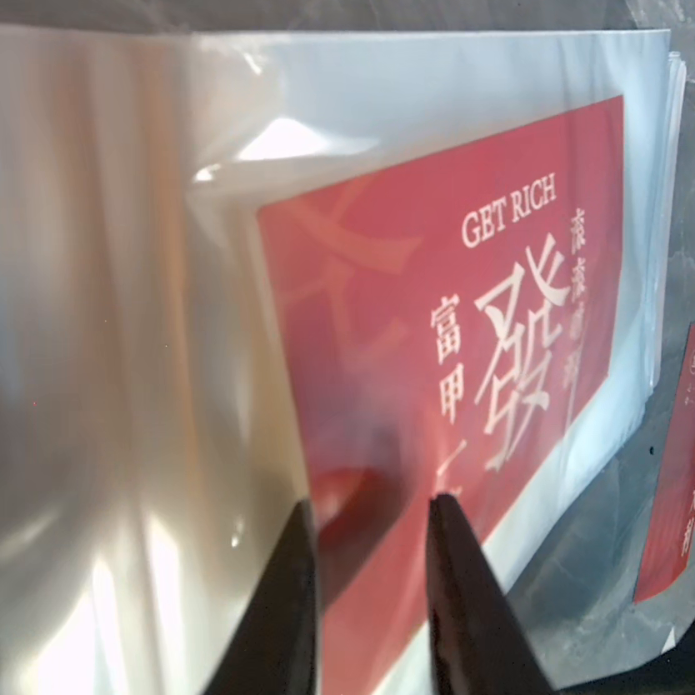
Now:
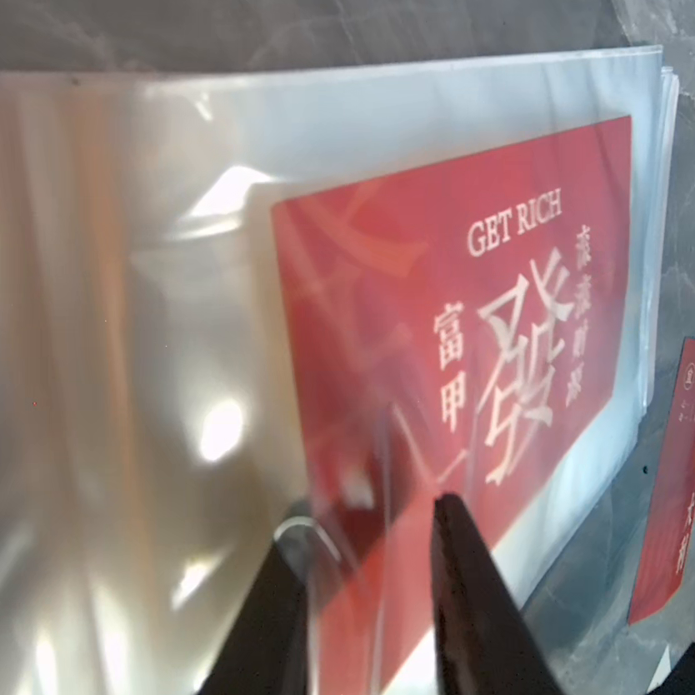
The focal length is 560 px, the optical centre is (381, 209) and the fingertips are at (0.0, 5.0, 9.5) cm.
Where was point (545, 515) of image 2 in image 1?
[546, 491]
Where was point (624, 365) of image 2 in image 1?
[623, 347]
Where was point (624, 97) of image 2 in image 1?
[633, 80]
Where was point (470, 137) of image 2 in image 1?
[488, 109]
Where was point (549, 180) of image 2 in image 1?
[561, 155]
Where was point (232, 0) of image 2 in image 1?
out of view
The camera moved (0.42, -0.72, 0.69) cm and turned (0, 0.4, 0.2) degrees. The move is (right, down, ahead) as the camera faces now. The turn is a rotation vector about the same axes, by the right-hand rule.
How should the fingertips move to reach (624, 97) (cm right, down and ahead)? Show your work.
In image 1: (633, 80)
Lens distortion: small
Without the rotation = (633, 80) rotated by (0, -0.4, -0.2) degrees = (628, 80)
Disparity in y = 80 - 97 = -17 px
Pixels from centre = 80 - 209 = -129 px
Depth = (focal length · move down - pixels from centre · move ahead) / disparity = (560 · (-0.72) - (-129) · 0.69) / (-17) = (-403.2 - (-89.01)) / (-17) = -314.19 / (-17) = 18.5 cm
Right of the camera ≈ 8.1 cm
Down from the camera ≈ -3.4 cm
From the fingertips = (right, down, depth) - fingertips = (8.1, -3.4, 18.5) - (0.0, 5.0, 9.5) = (8.1, -8.4, 9.0) cm
Between the fingers? no
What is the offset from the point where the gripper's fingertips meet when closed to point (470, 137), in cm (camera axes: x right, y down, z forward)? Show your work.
In image 1: (488, 109)
Lens distortion: small
Without the rotation = (488, 109) rotated by (0, -0.4, -0.2) degrees = (484, 109)
Disparity in y = 109 - 137 = -28 px
Pixels from centre = 109 - 209 = -100 px
Depth = (focal length · move down - pixels from centre · move ahead) / disparity = (560 · (-0.72) - (-100) · 0.69) / (-28) = (-403.2 - (-69)) / (-28) = -334.2 / (-28) = 11.9 cm
Right of the camera = (x - centre x) · depth / focal length = (470 - 381) · 11.9 / 560 = 1.9 cm
Down from the camera = (y - centre y) · depth / focal length = (137 - 209) · 11.9 / 560 = -1.5 cm
From the fingertips = (right, down, depth) - fingertips = (1.9, -1.5, 11.9) - (0.0, 5.0, 9.5) = (1.9, -6.5, 2.4) cm
Between the fingers? no
